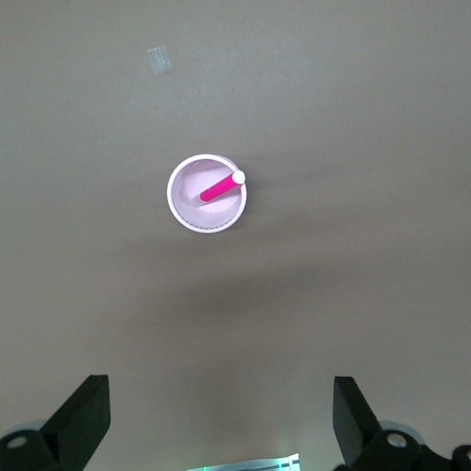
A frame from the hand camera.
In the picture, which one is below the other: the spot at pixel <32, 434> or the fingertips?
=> the spot at pixel <32, 434>
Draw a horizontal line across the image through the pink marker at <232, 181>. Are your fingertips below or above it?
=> below
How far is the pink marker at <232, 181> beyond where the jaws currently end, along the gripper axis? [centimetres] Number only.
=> 26.9
